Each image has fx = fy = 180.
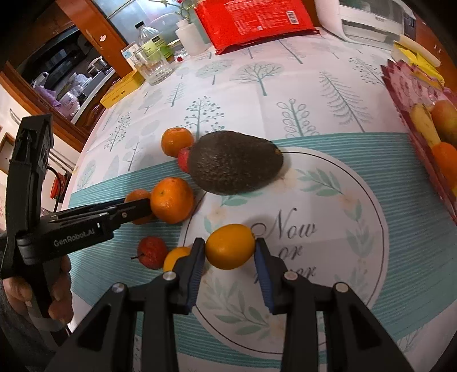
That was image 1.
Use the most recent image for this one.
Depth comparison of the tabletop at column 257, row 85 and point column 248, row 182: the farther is the tabletop at column 257, row 85.
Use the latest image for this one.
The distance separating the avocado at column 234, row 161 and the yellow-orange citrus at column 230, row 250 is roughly 66 mm.
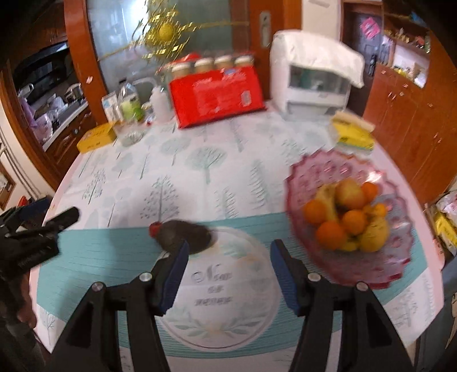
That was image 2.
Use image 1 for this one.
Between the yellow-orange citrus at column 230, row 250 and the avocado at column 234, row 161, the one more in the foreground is the yellow-orange citrus.
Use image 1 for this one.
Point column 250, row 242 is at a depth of 110 mm.
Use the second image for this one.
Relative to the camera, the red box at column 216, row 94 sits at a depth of 450 mm.
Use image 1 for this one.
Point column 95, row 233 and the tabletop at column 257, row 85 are 279 mm apart.
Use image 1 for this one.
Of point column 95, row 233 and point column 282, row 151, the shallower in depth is point column 95, row 233.
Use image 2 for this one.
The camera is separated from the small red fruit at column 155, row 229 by 266 mm.
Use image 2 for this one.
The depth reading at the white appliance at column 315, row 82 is 404 mm.
